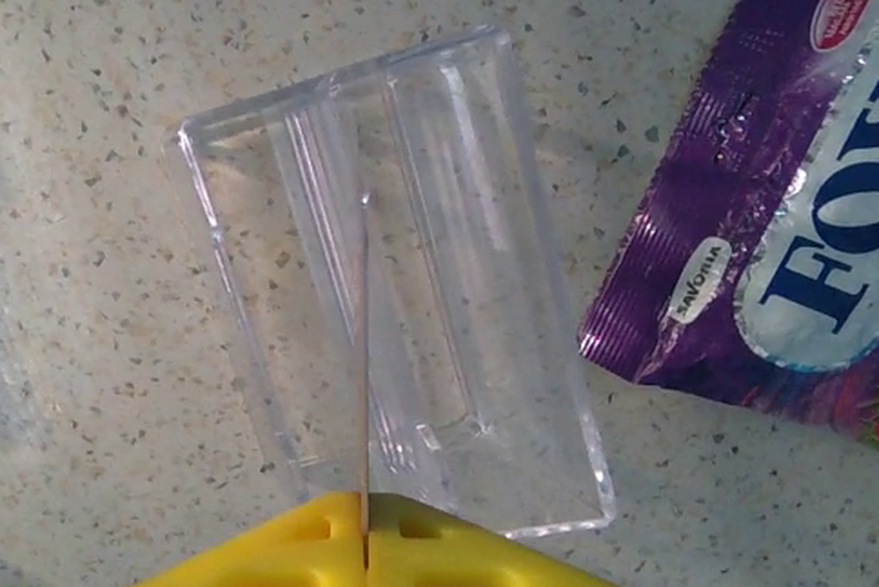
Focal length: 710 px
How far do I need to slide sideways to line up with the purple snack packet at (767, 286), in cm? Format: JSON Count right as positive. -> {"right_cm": 9.8}
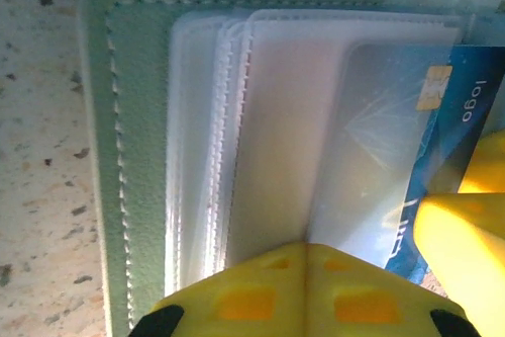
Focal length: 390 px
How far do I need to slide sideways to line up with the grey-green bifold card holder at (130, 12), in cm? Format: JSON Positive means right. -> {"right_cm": -2.5}
